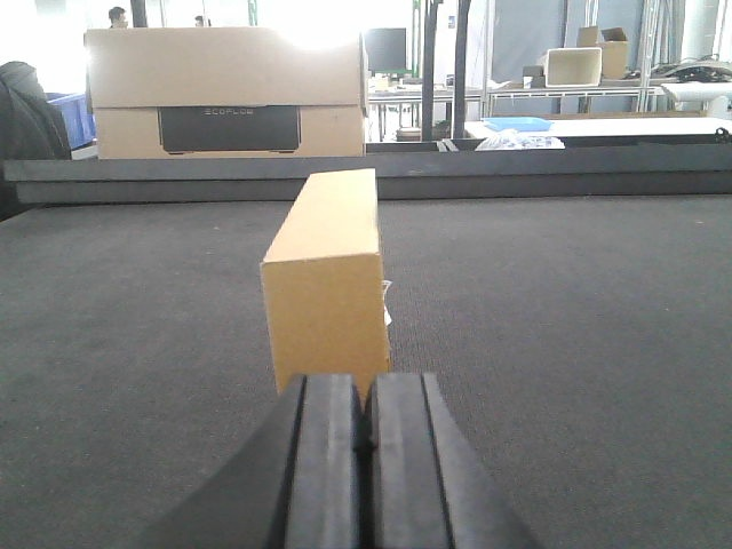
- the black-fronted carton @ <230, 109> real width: 21.5 cm.
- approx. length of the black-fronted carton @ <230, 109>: 47.6 cm.
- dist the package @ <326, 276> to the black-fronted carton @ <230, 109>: 82.1 cm.
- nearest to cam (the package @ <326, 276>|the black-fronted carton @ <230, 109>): The package.
